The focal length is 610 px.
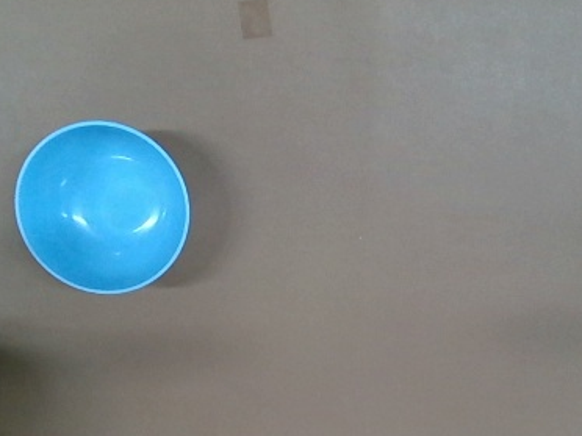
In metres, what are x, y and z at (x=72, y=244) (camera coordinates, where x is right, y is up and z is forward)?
(-0.181, -0.023, 0.502)

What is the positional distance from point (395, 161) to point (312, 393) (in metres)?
0.225

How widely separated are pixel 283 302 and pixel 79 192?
0.199m

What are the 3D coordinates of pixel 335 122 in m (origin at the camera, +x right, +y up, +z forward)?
(0.038, 0.079, 0.524)

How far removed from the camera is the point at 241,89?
0.519 meters

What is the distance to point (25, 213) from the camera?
18.52 inches

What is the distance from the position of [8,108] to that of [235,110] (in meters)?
0.190

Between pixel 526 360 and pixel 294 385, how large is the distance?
21.8 centimetres

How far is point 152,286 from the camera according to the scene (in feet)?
1.772

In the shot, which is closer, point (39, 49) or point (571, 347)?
point (39, 49)

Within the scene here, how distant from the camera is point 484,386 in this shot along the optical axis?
0.559 m

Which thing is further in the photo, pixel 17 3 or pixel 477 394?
pixel 477 394

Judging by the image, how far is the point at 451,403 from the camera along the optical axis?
560 millimetres

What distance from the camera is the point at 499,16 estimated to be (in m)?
0.515

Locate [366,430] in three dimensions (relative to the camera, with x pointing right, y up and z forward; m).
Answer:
(0.073, -0.204, 0.563)

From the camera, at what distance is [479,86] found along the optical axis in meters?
0.522

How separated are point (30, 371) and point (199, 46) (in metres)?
0.329

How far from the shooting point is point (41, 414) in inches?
21.83

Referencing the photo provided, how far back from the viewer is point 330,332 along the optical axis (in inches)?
21.59

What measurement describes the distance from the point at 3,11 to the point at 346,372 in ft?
1.389

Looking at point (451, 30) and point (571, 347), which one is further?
point (571, 347)
